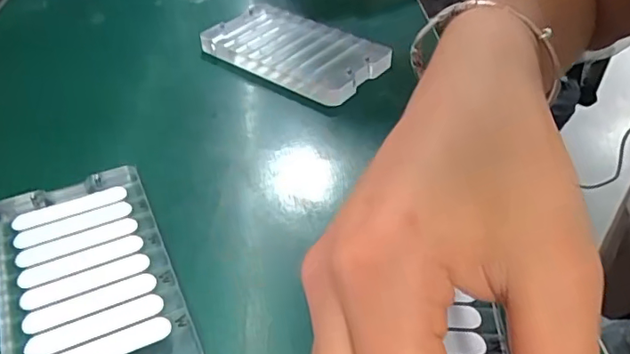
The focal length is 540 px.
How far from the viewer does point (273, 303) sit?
0.770ft

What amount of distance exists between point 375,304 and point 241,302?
12.6 cm

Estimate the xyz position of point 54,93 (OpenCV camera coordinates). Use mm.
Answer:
(-174, -56, 361)

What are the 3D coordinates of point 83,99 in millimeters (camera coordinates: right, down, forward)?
(-152, -51, 354)

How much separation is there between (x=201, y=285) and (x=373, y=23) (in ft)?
0.869

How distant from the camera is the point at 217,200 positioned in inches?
10.99

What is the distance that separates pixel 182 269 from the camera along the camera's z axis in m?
0.236

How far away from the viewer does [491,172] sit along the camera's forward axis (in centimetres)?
13.3

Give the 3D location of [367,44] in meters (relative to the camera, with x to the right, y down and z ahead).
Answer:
(0.037, -0.091, 0.374)

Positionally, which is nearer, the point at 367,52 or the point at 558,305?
the point at 558,305

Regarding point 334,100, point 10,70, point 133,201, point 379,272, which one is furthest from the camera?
point 10,70

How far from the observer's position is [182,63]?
1.301 ft

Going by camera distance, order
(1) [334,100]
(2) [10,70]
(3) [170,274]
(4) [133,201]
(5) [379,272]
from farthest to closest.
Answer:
(2) [10,70] → (1) [334,100] → (4) [133,201] → (3) [170,274] → (5) [379,272]

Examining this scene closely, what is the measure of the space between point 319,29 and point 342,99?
0.075m

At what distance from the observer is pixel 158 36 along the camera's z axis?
0.415 m

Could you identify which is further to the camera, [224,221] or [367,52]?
[367,52]

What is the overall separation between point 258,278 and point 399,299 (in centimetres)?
13.5

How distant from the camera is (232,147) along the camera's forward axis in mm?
312

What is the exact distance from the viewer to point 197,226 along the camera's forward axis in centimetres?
26.2

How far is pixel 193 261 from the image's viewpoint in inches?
9.52

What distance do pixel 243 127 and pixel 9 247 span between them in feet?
0.462

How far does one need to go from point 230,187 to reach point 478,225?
0.181 meters
